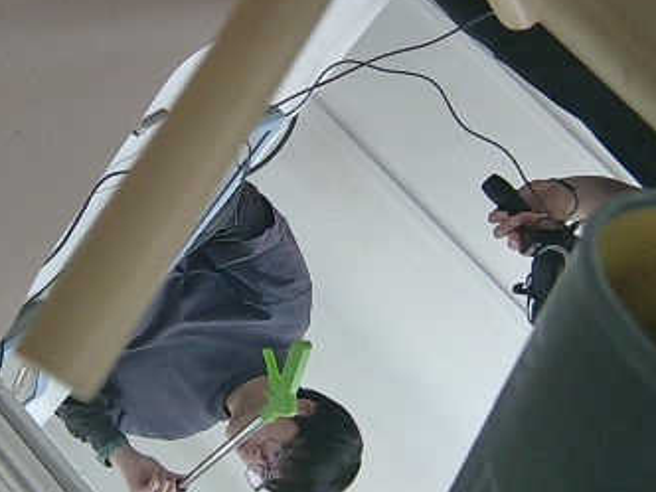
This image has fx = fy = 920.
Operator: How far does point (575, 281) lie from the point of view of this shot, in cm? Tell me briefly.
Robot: Somewhere near 12.2 centimeters.
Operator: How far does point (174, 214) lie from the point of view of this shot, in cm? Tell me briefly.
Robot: Somewhere near 9.9 centimeters.
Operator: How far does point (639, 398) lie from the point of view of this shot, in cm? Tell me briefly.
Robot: Somewhere near 10.9 centimeters.
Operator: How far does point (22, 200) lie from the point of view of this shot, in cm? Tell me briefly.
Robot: Somewhere near 46.0 centimeters.
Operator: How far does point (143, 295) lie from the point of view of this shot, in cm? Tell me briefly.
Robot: Somewhere near 9.7 centimeters.
